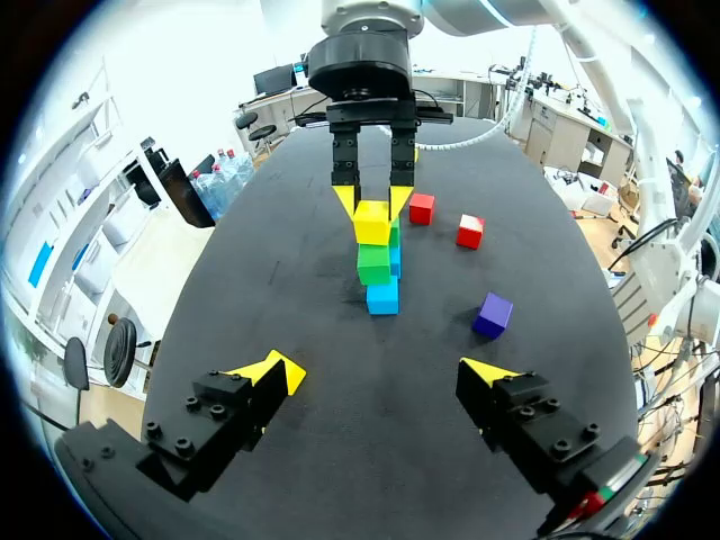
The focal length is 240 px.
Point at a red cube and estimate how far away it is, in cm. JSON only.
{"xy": [421, 203], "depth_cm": 30.8}
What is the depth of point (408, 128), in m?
0.17
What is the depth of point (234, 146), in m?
2.10
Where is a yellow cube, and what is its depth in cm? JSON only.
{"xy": [371, 218], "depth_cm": 20.5}
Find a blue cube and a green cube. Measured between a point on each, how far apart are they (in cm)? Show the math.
Blue cube: at (384, 297), depth ≈ 22.7 cm
Green cube: at (374, 258), depth ≈ 21.9 cm
Offset across the image ≈ 3.9 cm
Depth offset = 22.7 - 21.9 = 0.8 cm
Total distance = √(offset across the image² + depth offset²) = √(3.9² + 0.8²) = 4.0 cm
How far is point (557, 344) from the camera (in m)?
0.20
